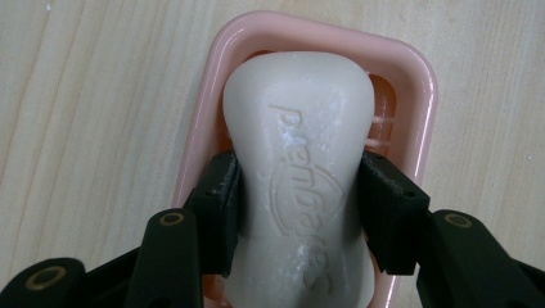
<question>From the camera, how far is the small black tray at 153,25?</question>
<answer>I can't see the small black tray here.</answer>
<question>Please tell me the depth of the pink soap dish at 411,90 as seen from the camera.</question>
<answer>101 millimeters.</answer>
